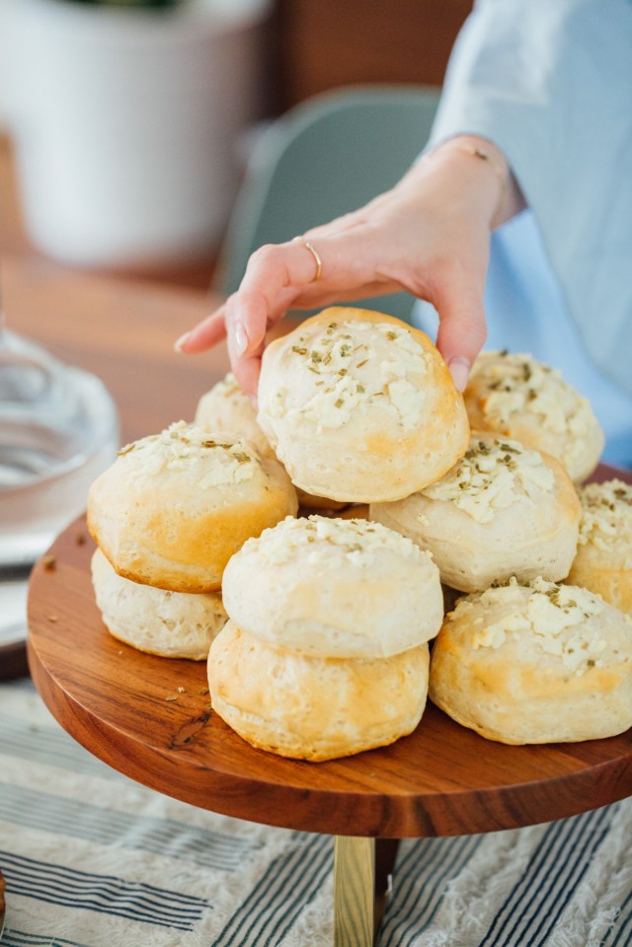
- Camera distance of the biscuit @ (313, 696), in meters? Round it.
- approximately 0.53 m
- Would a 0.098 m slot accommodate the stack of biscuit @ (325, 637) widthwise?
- yes
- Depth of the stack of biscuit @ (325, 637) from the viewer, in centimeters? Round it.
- approximately 52 cm
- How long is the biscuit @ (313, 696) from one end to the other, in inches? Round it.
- approximately 3 in
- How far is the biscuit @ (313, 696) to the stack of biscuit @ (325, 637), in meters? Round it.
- approximately 0.02 m
